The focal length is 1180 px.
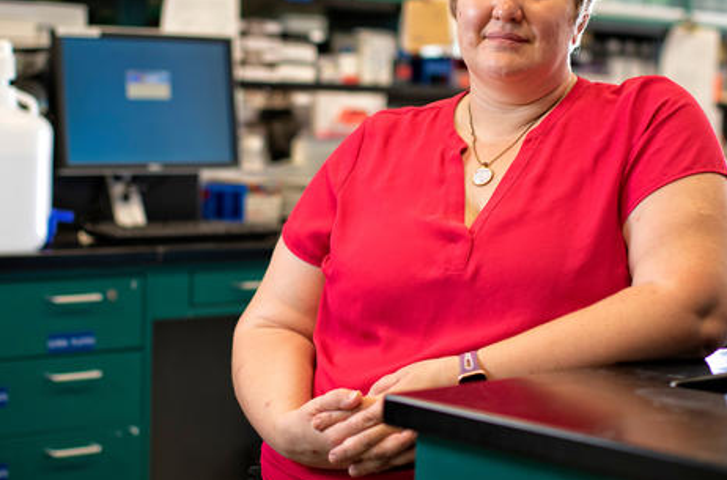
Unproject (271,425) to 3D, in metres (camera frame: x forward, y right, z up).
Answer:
(1.58, -0.12, -0.25)

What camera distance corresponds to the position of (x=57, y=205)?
3.30m

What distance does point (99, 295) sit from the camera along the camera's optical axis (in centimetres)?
278

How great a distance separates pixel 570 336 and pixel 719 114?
4.73 meters

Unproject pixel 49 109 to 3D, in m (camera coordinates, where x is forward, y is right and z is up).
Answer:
(3.19, -0.86, 0.36)

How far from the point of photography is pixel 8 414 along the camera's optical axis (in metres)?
2.66

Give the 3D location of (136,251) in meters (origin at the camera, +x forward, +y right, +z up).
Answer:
(2.80, -0.54, -0.03)

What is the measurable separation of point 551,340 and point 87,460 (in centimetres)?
164

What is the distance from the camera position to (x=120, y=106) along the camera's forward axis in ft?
10.5

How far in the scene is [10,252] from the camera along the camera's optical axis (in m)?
2.61

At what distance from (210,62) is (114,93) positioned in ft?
1.03

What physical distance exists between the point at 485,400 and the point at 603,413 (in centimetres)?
11

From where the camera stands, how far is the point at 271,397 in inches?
64.0

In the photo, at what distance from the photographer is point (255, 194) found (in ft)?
11.7

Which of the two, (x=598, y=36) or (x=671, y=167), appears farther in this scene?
(x=598, y=36)

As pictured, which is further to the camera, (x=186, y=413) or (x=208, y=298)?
(x=186, y=413)

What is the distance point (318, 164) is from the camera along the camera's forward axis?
4200mm

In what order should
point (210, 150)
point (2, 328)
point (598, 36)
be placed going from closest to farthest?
point (2, 328) < point (210, 150) < point (598, 36)

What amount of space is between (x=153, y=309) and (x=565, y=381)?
1790 millimetres

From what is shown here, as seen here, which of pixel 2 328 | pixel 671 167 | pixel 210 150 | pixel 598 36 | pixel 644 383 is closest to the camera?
pixel 644 383

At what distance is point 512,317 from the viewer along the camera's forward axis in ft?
5.01

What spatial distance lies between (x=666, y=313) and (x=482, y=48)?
0.47 m

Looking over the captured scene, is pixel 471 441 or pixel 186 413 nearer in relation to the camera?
pixel 471 441
